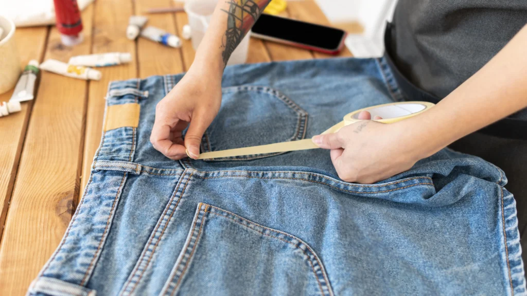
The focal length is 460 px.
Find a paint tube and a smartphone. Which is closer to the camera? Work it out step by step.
Paint tube: pixel (101, 59), depth ~ 64.5 cm
Smartphone: pixel (299, 34), depth ~ 73.1 cm
Compare the depths: 64.5 < 73.1
Answer: paint tube
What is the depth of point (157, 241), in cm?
41.3
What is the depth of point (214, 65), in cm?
52.8
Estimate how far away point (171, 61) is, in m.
0.671
